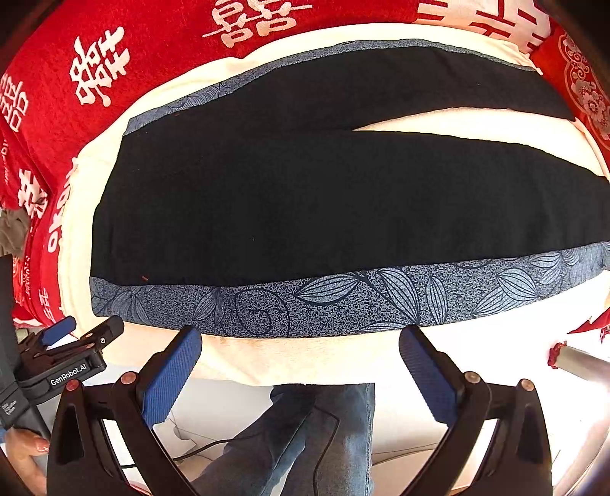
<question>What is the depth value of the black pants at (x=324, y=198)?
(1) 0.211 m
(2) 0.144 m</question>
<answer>1</answer>
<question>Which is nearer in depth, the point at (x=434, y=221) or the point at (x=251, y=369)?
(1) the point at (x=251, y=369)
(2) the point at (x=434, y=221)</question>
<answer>2</answer>
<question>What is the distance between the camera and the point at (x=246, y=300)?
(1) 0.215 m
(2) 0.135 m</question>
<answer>1</answer>
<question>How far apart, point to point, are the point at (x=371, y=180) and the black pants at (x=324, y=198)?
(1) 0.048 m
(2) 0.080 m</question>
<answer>1</answer>
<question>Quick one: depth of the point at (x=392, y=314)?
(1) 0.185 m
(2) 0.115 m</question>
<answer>1</answer>
